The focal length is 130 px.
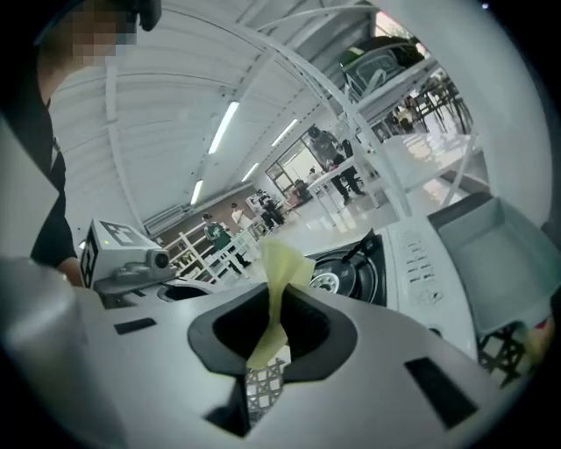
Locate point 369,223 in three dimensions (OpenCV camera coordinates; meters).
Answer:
(1.165, 0.060, 1.461)

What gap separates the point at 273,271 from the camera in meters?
0.098

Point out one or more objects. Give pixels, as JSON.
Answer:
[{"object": "cloth", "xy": [282, 263]}]

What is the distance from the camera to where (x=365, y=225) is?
1.492 m

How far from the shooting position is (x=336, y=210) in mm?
2527

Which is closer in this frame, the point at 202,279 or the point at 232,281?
the point at 232,281

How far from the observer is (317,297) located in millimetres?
75

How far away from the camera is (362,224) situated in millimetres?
1556

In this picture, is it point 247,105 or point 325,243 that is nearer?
point 325,243

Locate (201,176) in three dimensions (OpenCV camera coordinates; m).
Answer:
(-2.173, -1.199, 3.401)

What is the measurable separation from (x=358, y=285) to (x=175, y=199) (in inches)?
186.11

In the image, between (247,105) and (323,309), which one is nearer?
(323,309)

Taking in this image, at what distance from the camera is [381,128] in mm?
1496

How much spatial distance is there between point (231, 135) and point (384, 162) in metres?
3.456

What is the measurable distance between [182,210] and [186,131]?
2864 millimetres

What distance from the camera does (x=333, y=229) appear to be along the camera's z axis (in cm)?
204.2

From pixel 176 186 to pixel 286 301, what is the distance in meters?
4.124

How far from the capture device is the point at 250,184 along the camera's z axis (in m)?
4.747
